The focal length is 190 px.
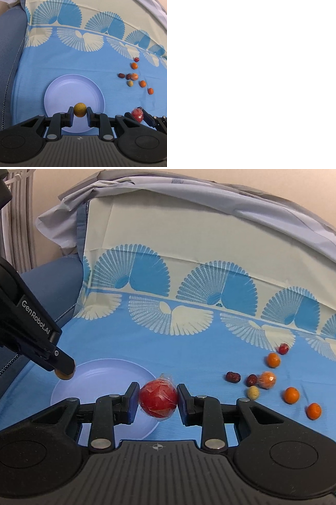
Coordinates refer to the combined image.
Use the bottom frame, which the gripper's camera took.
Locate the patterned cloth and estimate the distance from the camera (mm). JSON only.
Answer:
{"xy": [185, 350], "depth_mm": 473}

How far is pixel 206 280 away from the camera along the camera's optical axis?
59.6cm

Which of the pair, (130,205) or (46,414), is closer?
(46,414)

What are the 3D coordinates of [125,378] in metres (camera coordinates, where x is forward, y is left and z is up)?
(0.364, 0.082, -0.081)

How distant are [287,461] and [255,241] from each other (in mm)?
652

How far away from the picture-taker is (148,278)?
1.978 feet

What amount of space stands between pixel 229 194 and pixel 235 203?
3.7 centimetres

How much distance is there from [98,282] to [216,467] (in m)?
0.644

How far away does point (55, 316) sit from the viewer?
46.2 centimetres

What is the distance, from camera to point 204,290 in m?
0.608

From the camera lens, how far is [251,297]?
0.601 meters

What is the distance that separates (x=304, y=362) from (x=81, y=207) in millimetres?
892

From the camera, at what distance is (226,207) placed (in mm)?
488

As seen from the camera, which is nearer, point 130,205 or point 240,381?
point 240,381

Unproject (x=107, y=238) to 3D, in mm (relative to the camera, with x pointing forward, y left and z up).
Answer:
(562, 197, 329)

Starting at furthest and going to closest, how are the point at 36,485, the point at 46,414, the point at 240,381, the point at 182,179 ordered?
the point at 182,179
the point at 240,381
the point at 46,414
the point at 36,485

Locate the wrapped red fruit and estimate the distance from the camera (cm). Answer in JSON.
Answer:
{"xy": [158, 399], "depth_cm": 12.4}

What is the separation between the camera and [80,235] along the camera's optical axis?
576 mm

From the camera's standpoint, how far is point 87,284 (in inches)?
23.43
